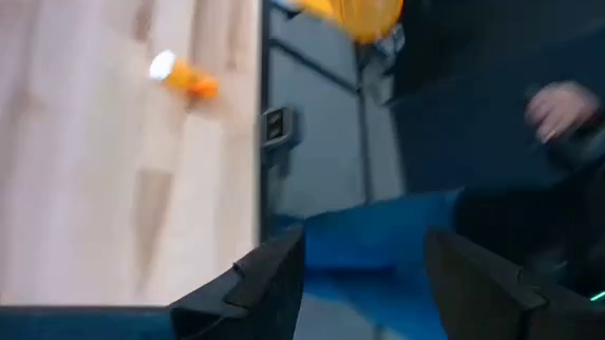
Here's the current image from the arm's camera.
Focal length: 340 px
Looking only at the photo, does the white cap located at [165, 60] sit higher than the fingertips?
Yes
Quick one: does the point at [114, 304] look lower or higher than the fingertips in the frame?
Lower
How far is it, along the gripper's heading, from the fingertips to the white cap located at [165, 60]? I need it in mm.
259 millimeters
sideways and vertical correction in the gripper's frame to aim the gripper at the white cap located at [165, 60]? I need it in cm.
Left 18.4 centimeters and up 5.3 centimeters
